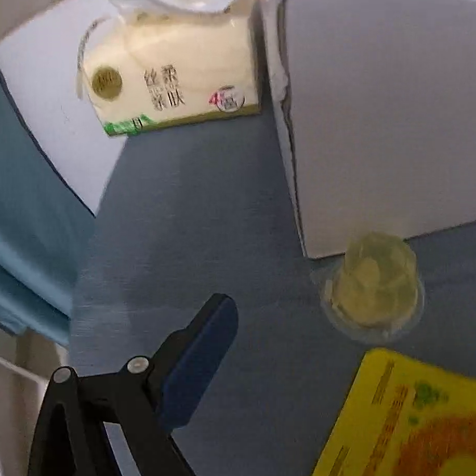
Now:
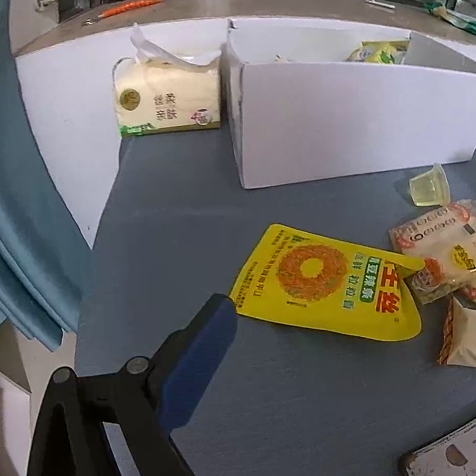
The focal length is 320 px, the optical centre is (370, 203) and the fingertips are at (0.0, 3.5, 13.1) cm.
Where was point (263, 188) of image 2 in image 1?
[340, 256]
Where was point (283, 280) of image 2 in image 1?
out of view
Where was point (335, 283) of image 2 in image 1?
out of view
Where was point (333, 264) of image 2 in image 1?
out of view
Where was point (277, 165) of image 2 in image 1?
[363, 203]
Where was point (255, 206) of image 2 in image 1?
[330, 297]
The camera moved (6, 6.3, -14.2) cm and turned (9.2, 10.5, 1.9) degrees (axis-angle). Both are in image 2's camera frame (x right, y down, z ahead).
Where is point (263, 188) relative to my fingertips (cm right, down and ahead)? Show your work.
Same point in image 1: (340, 256)
Lens distortion: small
With the camera's turn undone = (340, 256) rotated by (-9.2, -10.5, -1.9) degrees = (279, 316)
Shift in y = 316 - 188 = 128 px
Pixels from centre = 316 - 203 = 113 px
Depth = (focal length · move down - pixels from centre · move ahead) / shift = (320 · 6.3 - 113 · (-14.2)) / 128 = (2016 - (-1604.6)) / 128 = 3620.6 / 128 = 28.3 cm
Right of the camera ≈ -9.8 cm
Down from the camera ≈ -1.4 cm
From the fingertips = (right, down, depth) - fingertips = (-9.8, -1.4, 28.3) - (0.0, 3.5, 13.1) = (-9.8, -4.9, 15.2) cm
Between the fingers? no
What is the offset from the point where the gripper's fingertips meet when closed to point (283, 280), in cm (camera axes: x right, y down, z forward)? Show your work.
Same point in image 1: out of view, so can't triangulate
Estimated depth ≈ 20.2 cm
Right of the camera ≈ -5.7 cm
Down from the camera ≈ 5.1 cm
From the fingertips = (right, down, depth) - fingertips = (-5.7, 5.1, 20.2) - (0.0, 3.5, 13.1) = (-5.7, 1.6, 7.1) cm
Between the fingers? no
